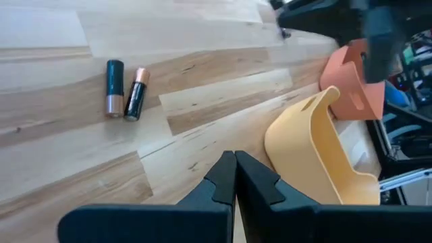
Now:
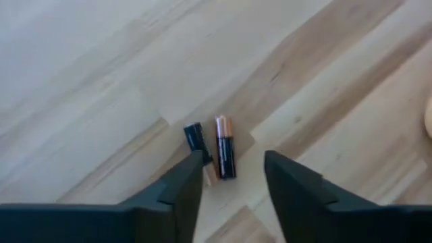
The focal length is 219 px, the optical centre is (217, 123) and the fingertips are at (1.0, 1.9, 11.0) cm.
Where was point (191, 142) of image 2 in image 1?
[111, 72]
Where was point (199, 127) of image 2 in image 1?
[122, 66]
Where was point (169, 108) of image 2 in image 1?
[99, 44]
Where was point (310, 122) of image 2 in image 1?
[202, 110]
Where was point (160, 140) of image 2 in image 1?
[79, 61]
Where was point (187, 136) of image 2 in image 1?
[109, 66]
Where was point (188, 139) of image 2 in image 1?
[109, 69]
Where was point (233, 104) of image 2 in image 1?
[152, 70]
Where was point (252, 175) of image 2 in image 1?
[150, 128]
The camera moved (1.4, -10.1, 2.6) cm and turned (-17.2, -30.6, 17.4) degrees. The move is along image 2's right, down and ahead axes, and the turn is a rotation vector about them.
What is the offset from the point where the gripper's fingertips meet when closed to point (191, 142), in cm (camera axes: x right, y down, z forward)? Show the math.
In image 1: (111, 72)
Lens distortion: small
Corrected for the turn = (111, 72) rotated by (17.2, 30.6, -17.4) degrees = (211, 24)
Parallax in y = 24 - 142 = -118 px
Pixels from centre = 24 - 123 = -99 px
Depth = (focal length * move down - pixels from centre * move ahead) / parallax = (219 * (-10.1) - (-99) * 2.6) / (-118) = (-2211.9 - (-257.4)) / (-118) = -1954.5 / (-118) = 16.6 cm
Right of the camera = (x - centre x) * depth / focal length = (191 - 217) * 16.6 / 219 = -2.0 cm
Down from the camera = (y - centre y) * depth / focal length = (142 - 123) * 16.6 / 219 = 1.4 cm
From the fingertips = (right, down, depth) - fingertips = (-2.0, 1.4, 16.6) - (1.0, 1.9, 11.0) = (-3.0, -0.5, 5.6) cm
If I closed now, would that point be between the fingertips? no
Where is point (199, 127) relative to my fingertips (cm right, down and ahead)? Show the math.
In image 1: (122, 66)
Lens distortion: small
Corrected for the turn = (122, 66) rotated by (17.2, 30.6, -17.4) degrees = (217, 13)
Parallax in y = 13 - 127 = -114 px
Pixels from centre = 13 - 123 = -110 px
Depth = (focal length * move down - pixels from centre * move ahead) / parallax = (219 * (-10.1) - (-110) * 2.6) / (-114) = (-2211.9 - (-286)) / (-114) = -1925.9 / (-114) = 16.9 cm
Right of the camera = (x - centre x) * depth / focal length = (199 - 217) * 16.9 / 219 = -1.4 cm
Down from the camera = (y - centre y) * depth / focal length = (127 - 123) * 16.9 / 219 = 0.3 cm
From the fingertips = (right, down, depth) - fingertips = (-1.4, 0.3, 16.9) - (1.0, 1.9, 11.0) = (-2.4, -1.6, 5.9) cm
If I closed now, would that point be between the fingertips? no
